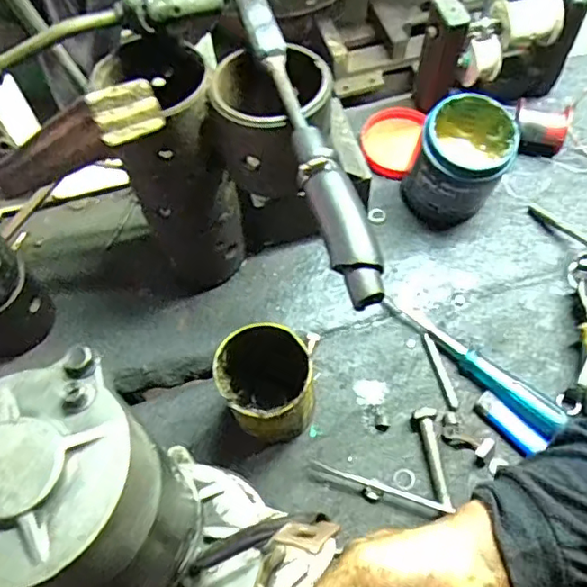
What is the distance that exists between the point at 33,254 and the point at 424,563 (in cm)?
48.2

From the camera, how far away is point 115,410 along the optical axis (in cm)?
22.1

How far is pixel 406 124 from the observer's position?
2.239ft

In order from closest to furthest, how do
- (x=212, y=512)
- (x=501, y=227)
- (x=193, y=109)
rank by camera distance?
(x=212, y=512), (x=193, y=109), (x=501, y=227)

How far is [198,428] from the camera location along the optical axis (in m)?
0.535

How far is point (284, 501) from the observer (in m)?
0.515

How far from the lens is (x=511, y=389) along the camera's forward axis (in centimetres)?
52.2

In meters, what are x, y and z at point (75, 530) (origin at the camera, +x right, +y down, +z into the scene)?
(-0.074, 0.081, 0.197)

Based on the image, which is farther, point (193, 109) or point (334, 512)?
point (334, 512)

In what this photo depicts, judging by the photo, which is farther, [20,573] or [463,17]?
[463,17]

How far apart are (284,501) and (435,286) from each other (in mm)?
254

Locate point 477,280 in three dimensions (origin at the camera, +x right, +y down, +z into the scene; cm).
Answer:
(18.7, -1.3, 59.1)

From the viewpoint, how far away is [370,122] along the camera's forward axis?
684 millimetres

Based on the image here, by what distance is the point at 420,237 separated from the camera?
617 mm

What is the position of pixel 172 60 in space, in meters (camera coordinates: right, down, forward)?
(-0.093, -0.180, 0.449)

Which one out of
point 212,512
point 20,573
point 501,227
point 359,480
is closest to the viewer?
point 20,573

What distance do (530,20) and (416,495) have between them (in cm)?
50.1

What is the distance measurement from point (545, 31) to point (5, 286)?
0.602m

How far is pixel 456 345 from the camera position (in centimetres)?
54.5

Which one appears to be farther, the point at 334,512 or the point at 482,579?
the point at 334,512

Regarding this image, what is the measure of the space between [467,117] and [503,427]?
29.7 centimetres

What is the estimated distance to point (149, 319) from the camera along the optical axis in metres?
0.570

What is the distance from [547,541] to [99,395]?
0.881 ft
